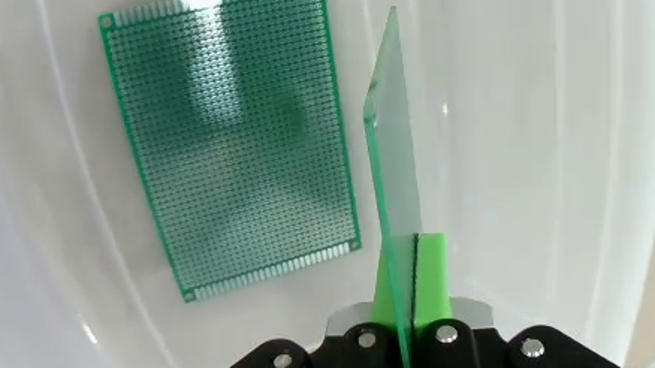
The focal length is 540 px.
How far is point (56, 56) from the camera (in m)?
0.166
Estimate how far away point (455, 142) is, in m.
0.240
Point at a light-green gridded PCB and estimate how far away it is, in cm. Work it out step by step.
Pixel: (222, 74)
Opposite edges: (136, 160), (340, 110)
Size in pixels = √((340 − 136)² + (160 − 110)²) = 210 px
True size ≈ 8.1 cm
Distance from the camera = focal length × true size / size in pixels = 540 × 8.1 / 210 = 20.8 cm
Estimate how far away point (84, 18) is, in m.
0.167
